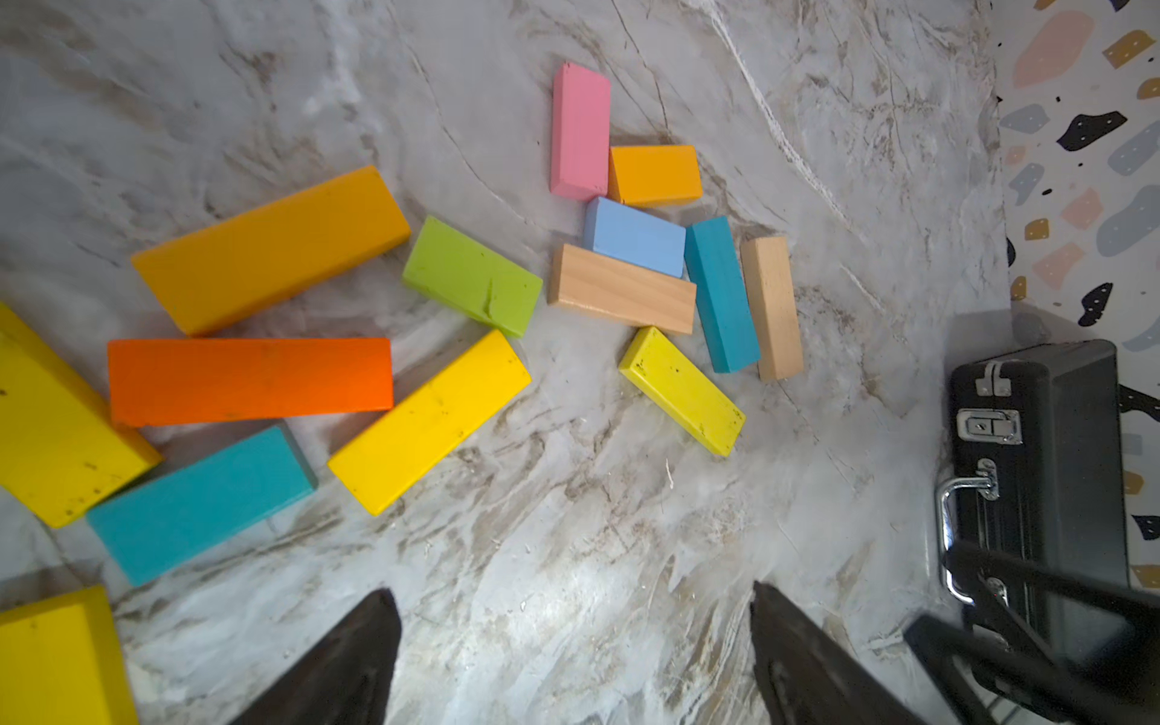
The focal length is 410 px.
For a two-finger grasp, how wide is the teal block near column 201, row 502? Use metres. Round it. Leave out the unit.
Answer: 0.03
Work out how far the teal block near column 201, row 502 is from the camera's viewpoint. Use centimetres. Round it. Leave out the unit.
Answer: 15
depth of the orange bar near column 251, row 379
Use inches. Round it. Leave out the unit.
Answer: 6
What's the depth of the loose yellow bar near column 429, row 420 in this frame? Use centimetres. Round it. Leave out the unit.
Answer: 18
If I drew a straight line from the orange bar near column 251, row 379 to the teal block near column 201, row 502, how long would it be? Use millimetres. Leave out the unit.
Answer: 45
